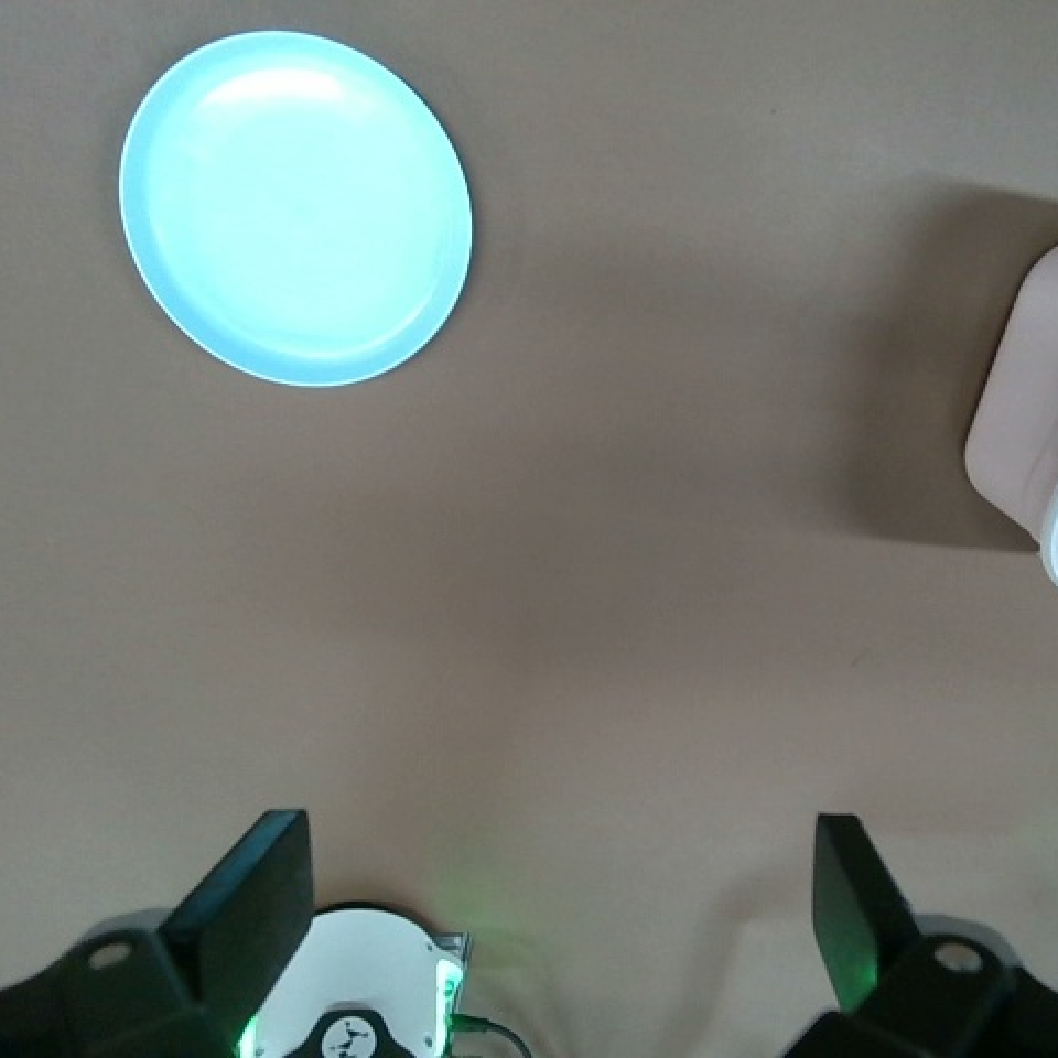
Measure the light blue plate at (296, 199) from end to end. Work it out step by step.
Physical size: about 18.4 cm
Edge pixels: (178, 326), (410, 93)
Size in pixels = sqrt((410 - 178)^2 + (326 - 93)^2) = 329 px
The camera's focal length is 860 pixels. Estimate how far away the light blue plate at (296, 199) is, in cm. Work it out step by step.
Distance from the camera = focal length * physical size / size in pixels = 860 * 18.4 / 329 = 48.1 cm
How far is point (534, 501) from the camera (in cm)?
59.0
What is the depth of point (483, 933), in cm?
75.4
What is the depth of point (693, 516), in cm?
62.2
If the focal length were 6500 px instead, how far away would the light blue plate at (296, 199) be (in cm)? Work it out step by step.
Distance from the camera = focal length * physical size / size in pixels = 6500 * 18.4 / 329 = 363.5 cm
